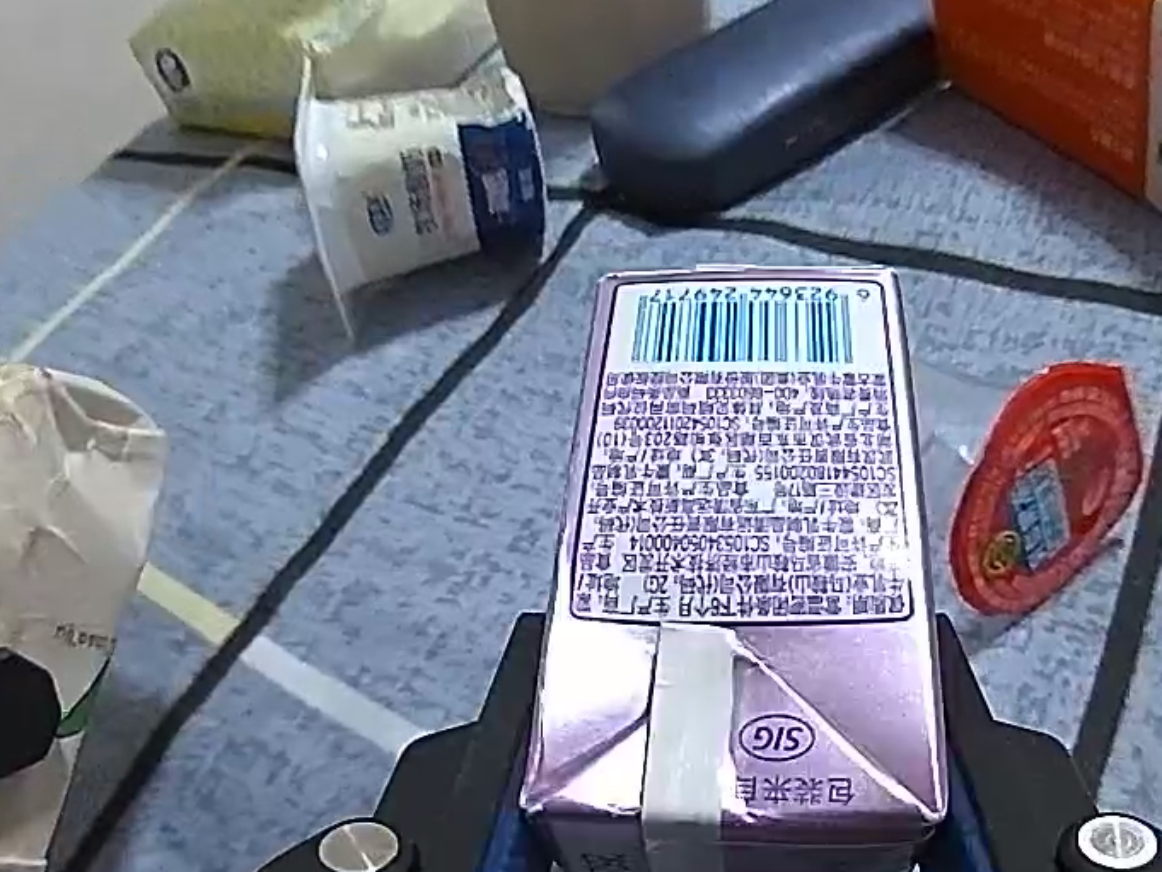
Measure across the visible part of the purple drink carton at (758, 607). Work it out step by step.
Physical size ≈ 3.5 cm
Edges: (551, 607), (930, 607)
Size in pixels = 930 - 551 = 379 px
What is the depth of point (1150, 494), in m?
0.192
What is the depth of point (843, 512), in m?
0.100
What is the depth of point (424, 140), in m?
0.246
